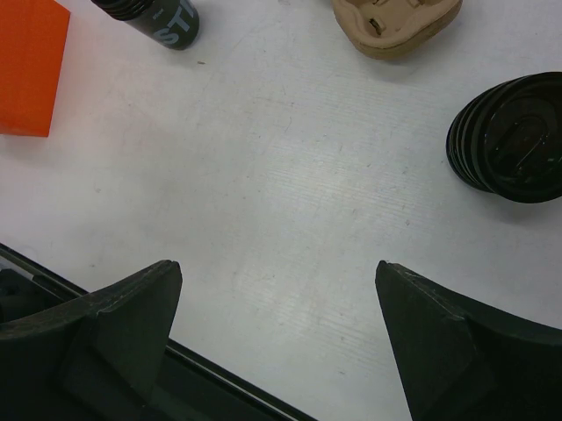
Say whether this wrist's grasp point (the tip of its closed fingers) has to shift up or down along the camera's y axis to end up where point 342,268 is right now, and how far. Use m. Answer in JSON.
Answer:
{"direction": "down", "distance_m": 0.043}

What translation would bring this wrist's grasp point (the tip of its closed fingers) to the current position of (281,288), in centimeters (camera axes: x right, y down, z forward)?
(0.5, 6.8, 23.3)

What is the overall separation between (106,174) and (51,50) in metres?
0.228

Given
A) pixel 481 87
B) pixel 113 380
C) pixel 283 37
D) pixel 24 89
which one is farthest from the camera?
pixel 24 89

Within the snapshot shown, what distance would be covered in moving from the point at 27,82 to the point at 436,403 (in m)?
0.632

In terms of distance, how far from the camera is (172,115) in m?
0.461

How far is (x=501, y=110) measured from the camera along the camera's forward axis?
9.83 inches

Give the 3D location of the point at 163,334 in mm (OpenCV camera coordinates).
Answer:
(-43, 46, 127)

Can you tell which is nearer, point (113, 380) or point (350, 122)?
point (113, 380)

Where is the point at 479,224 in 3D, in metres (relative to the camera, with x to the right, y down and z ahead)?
(0.188, 0.015, 0.320)

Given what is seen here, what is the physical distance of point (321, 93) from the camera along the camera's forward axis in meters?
0.389

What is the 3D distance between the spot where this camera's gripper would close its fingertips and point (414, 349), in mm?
67

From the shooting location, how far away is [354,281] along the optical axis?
1.167 feet

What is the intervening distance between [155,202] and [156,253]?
0.220 ft

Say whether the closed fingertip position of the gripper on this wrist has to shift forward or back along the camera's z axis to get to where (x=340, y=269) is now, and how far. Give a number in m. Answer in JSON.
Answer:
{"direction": "forward", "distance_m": 0.213}

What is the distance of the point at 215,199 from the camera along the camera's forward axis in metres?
0.424

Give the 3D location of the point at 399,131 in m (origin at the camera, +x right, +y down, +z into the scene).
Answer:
(0.125, -0.081, 0.355)

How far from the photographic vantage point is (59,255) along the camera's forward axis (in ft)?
1.673

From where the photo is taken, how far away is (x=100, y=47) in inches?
20.54

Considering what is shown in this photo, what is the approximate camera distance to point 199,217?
0.429 m

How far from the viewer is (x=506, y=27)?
1.082ft

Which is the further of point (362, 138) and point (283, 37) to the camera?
point (283, 37)

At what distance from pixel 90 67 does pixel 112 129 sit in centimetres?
11.7

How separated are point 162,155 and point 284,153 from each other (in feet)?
0.564

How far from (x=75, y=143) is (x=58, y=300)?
0.769 feet

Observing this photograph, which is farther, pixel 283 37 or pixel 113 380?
pixel 283 37

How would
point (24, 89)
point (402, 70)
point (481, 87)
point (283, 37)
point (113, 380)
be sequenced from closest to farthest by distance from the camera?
1. point (113, 380)
2. point (481, 87)
3. point (402, 70)
4. point (283, 37)
5. point (24, 89)
